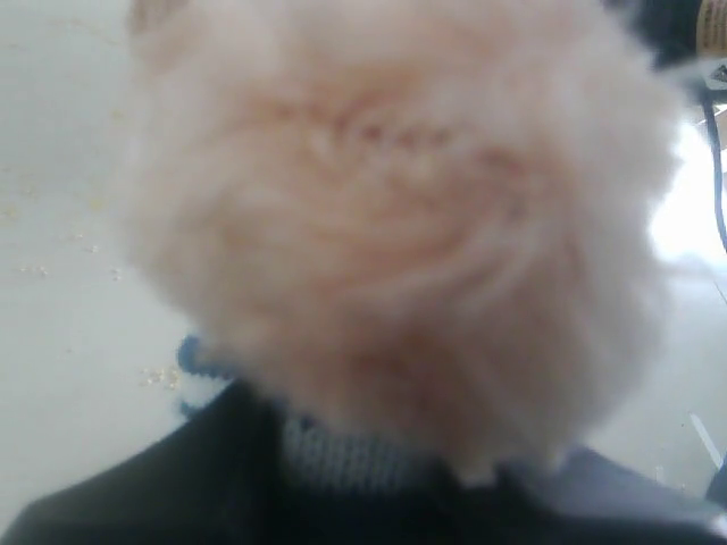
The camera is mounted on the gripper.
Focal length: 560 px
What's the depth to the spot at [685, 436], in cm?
~51.0 centimetres
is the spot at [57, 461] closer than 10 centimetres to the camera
no
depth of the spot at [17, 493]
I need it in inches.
~7.2 inches
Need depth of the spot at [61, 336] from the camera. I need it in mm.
~213 millimetres
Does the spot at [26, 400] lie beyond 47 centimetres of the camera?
no
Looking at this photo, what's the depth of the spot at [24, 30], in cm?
~26.2 centimetres
